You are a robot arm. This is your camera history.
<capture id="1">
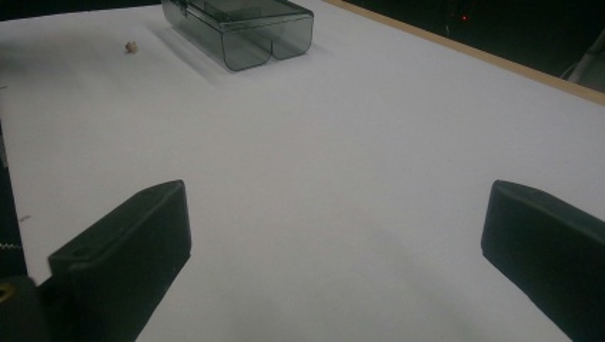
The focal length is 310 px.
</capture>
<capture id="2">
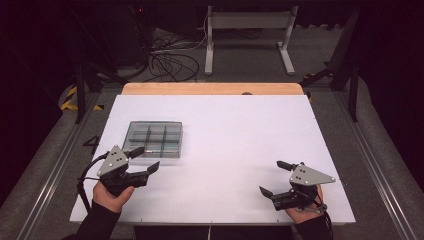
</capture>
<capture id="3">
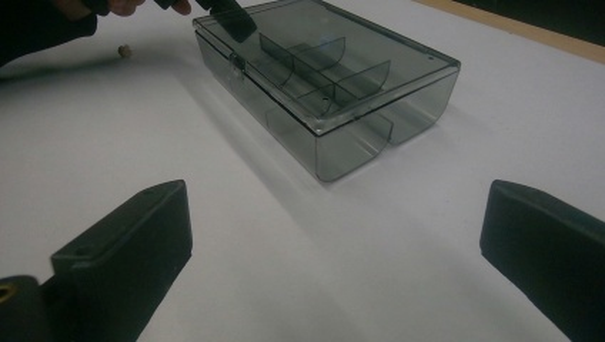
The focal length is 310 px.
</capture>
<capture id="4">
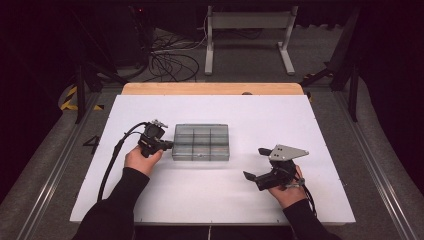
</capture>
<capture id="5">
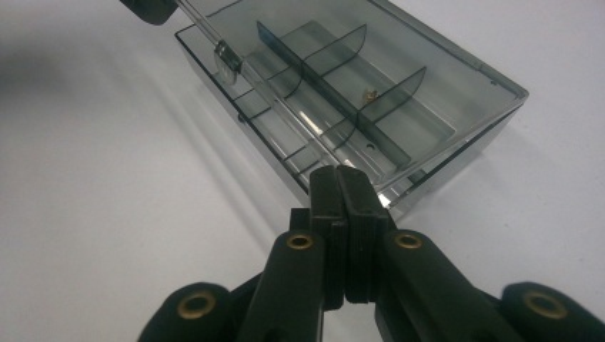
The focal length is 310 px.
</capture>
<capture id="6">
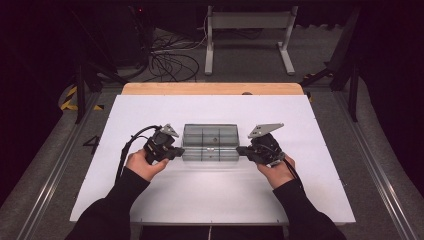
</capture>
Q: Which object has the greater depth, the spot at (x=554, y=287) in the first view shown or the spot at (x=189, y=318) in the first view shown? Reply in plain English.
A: The spot at (x=189, y=318) in the first view shown is further.
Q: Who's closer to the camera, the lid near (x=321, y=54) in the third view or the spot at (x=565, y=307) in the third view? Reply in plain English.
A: I'd say the spot at (x=565, y=307) in the third view.
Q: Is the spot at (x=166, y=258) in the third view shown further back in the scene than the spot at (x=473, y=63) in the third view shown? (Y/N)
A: N
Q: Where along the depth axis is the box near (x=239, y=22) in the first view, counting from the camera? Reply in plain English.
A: I'd estimate 312 mm.
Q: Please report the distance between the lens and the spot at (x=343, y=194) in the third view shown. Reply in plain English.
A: Somewhere near 194 mm.
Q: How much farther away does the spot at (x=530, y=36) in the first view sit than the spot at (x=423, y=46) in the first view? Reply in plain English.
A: 1079 mm.
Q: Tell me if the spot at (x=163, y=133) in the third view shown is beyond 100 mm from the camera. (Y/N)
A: Y
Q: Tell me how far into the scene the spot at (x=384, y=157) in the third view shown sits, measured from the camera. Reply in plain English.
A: Somewhere near 217 mm.
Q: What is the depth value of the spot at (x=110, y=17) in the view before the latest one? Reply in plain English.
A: It's 300 mm away.
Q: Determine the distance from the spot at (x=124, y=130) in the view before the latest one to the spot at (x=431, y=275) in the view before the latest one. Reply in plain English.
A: I get 235 mm.
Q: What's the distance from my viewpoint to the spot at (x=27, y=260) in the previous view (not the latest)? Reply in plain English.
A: Maybe 183 mm.
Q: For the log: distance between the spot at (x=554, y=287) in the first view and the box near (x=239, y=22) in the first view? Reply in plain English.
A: About 324 mm apart.
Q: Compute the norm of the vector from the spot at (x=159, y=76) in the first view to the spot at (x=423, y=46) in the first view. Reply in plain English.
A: ~356 mm
